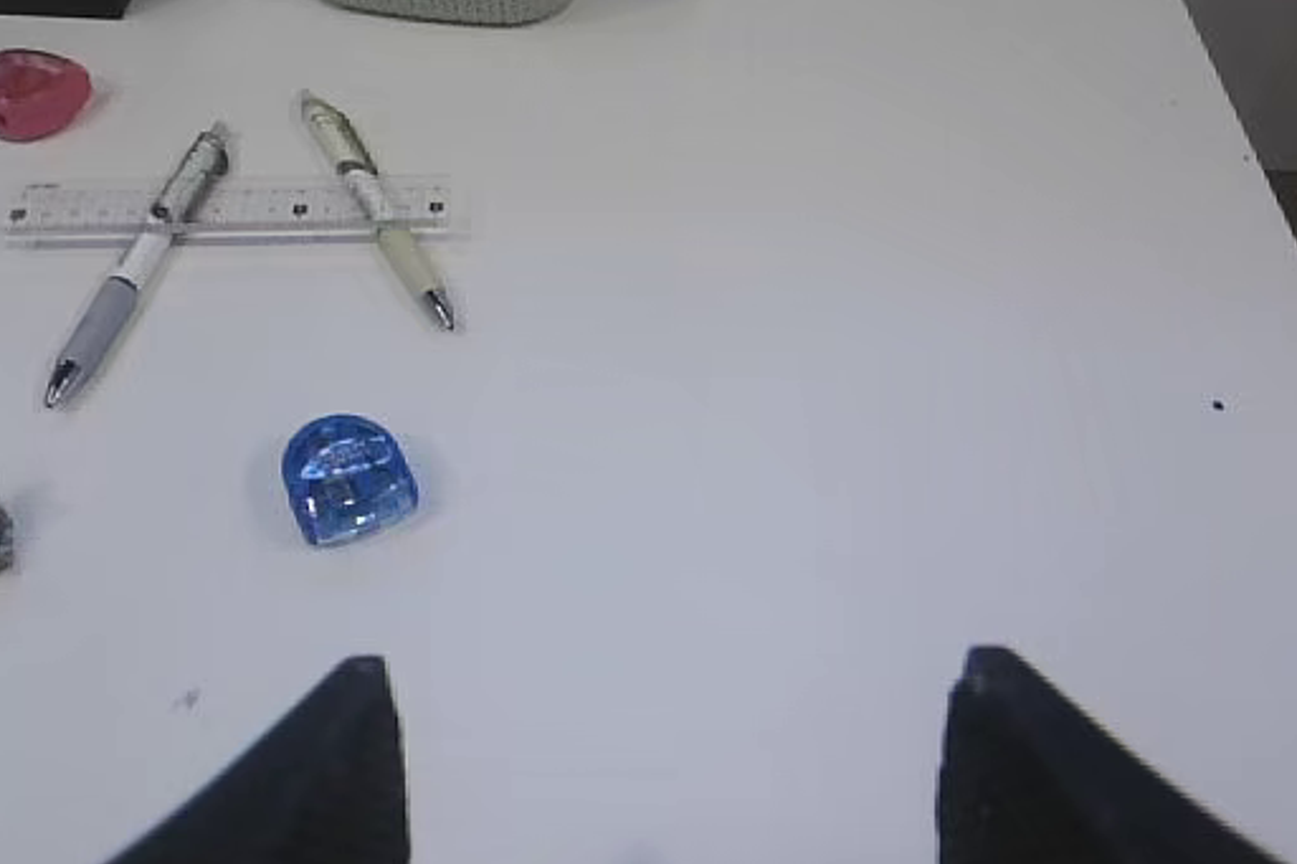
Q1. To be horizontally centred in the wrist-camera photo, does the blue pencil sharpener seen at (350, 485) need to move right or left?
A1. Right

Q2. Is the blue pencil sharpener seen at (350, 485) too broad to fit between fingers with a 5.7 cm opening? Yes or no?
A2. No

